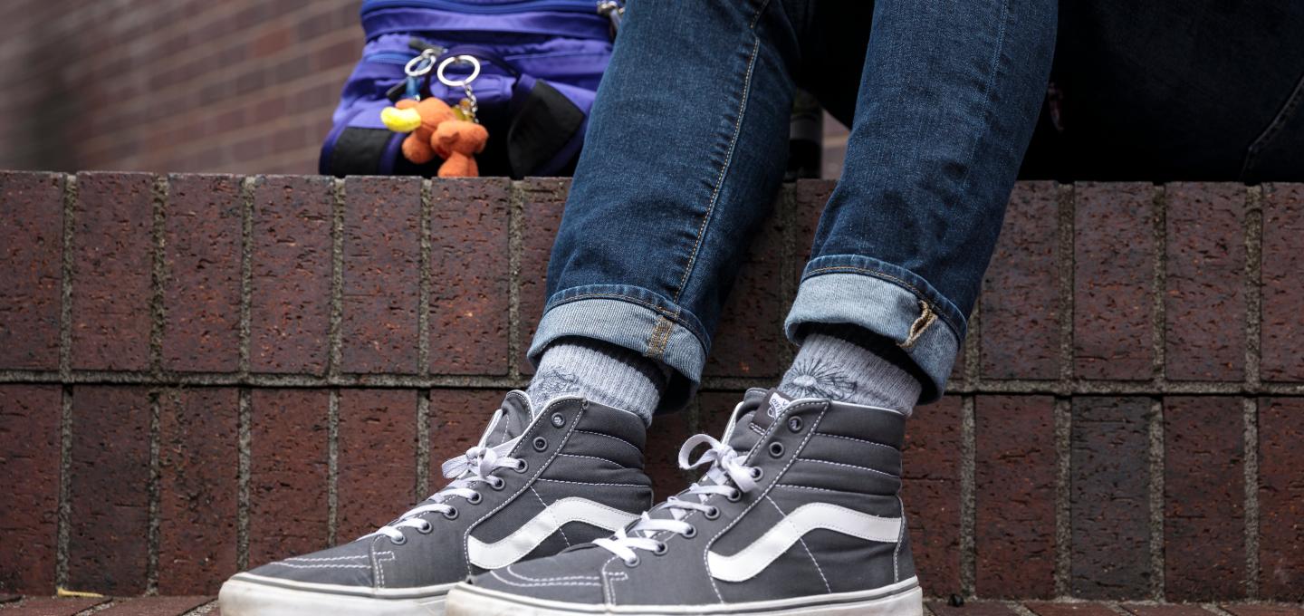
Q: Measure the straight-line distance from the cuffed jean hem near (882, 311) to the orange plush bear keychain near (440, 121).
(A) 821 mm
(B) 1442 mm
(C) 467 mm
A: (C)
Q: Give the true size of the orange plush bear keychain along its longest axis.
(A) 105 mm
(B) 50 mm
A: (A)
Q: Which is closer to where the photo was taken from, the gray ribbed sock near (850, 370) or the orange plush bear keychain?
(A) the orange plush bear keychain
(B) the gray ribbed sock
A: (B)
